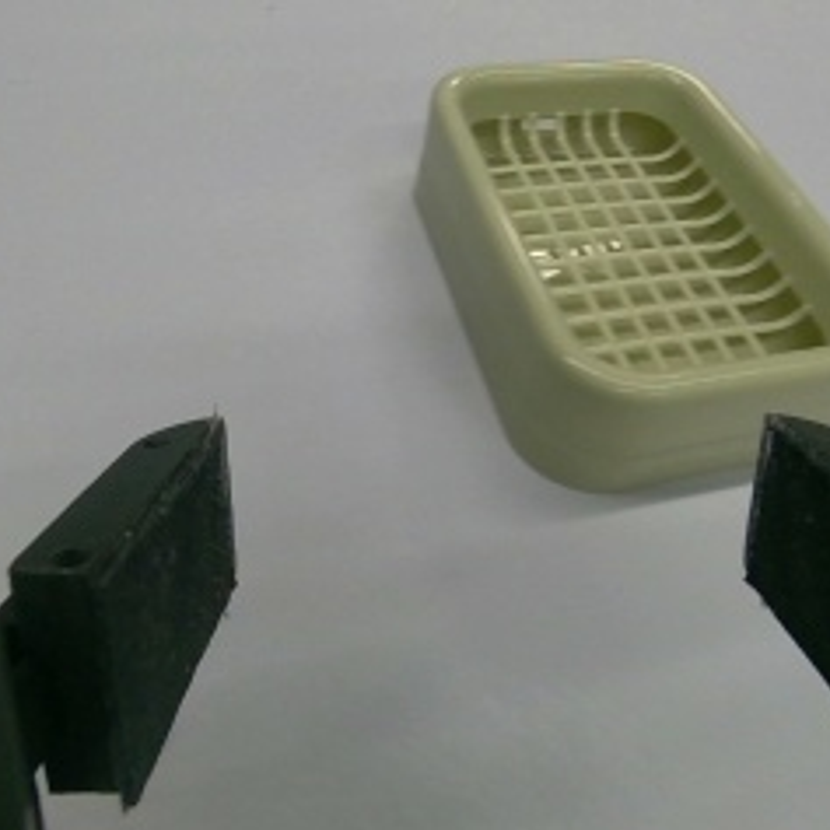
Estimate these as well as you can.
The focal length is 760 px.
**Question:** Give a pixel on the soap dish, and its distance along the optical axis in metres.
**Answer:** (649, 264), 0.19 m

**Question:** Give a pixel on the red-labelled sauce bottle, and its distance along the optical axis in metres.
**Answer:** not in this picture

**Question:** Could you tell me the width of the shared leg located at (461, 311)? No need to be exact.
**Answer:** not in view

